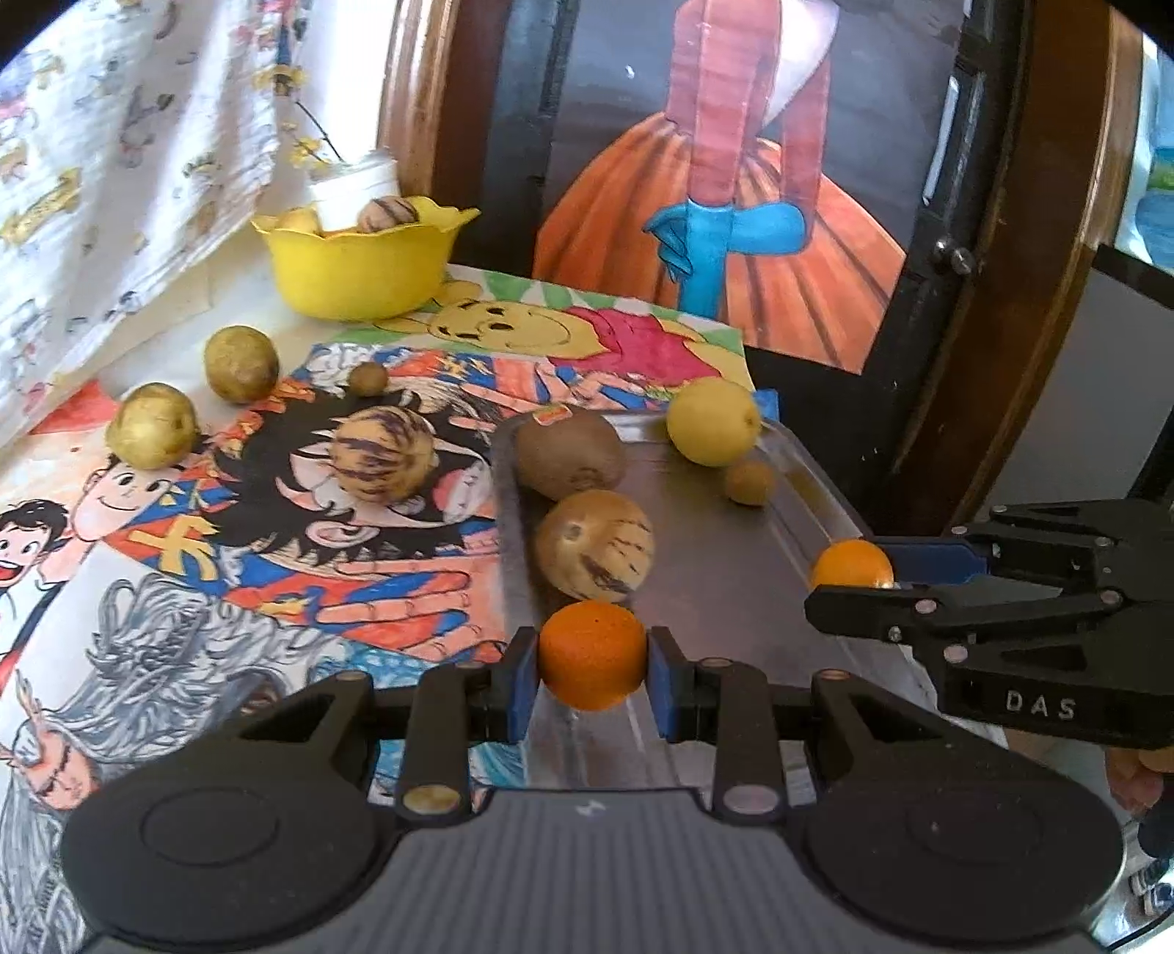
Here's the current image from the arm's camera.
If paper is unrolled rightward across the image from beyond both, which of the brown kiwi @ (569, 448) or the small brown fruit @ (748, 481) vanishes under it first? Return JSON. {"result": "the brown kiwi"}
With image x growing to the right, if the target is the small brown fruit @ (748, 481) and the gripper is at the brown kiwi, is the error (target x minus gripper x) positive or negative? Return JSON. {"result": "positive"}
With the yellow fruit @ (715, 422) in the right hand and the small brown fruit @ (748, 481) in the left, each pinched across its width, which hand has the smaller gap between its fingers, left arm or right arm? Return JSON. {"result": "left arm"}
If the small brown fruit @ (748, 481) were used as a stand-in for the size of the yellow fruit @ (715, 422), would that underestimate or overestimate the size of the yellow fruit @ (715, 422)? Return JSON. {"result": "underestimate"}
